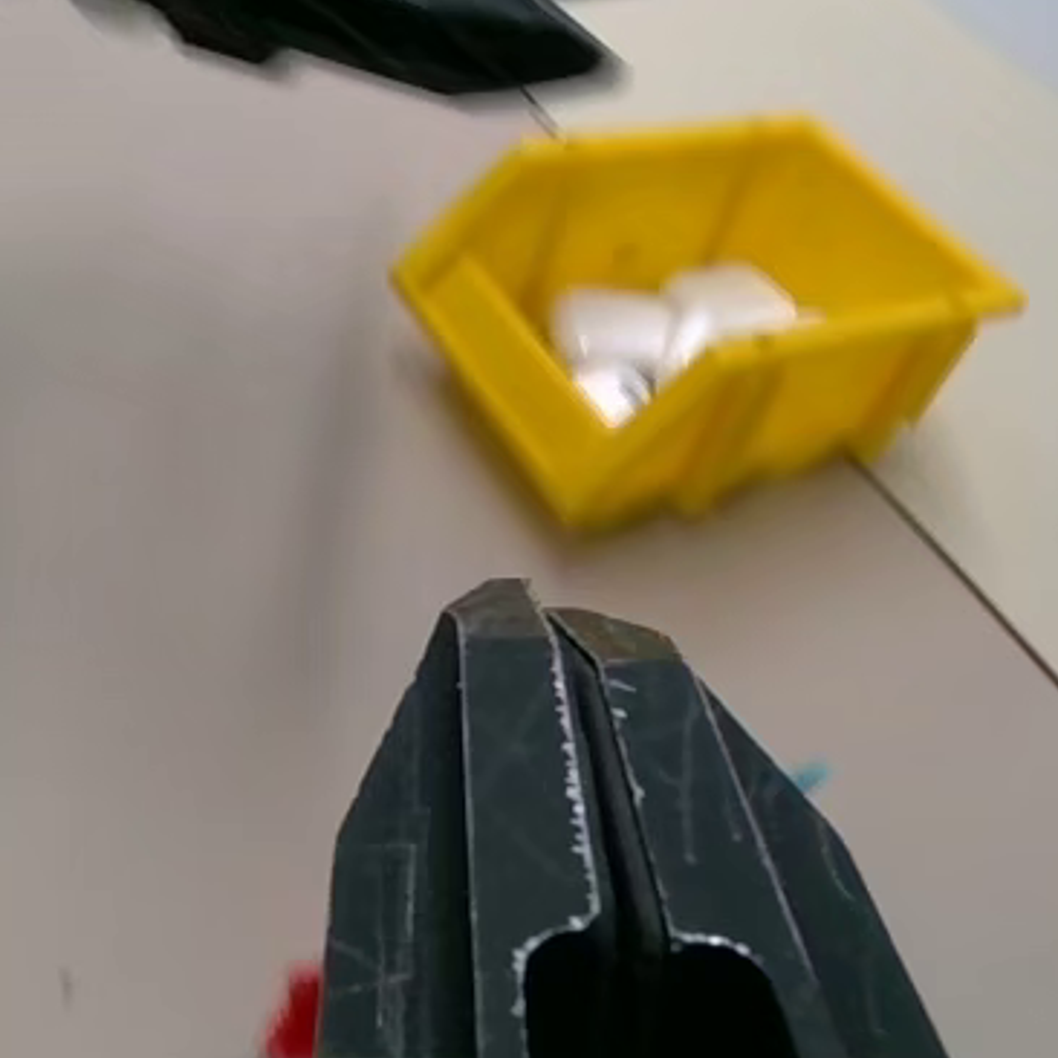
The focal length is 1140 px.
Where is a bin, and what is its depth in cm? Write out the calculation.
Pixel: (611, 206)
Opposite edges: (542, 138), (837, 456)
Apparent size = sqrt((837 - 542)^2 + (456 - 138)^2) = 434 px
Real size ≈ 14.2 cm
Depth = focal length * real size / apparent size = 1140 * 14.2 / 434 = 37.3 cm
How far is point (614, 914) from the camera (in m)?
0.060
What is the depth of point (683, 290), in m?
0.427
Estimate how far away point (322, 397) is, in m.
0.386
